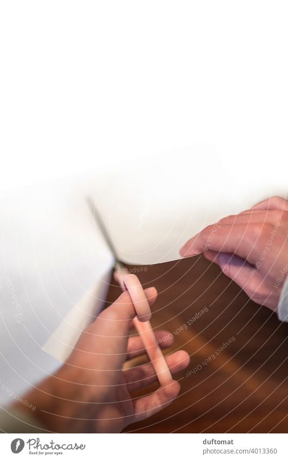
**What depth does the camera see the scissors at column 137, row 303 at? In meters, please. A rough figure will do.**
around 0.68 m

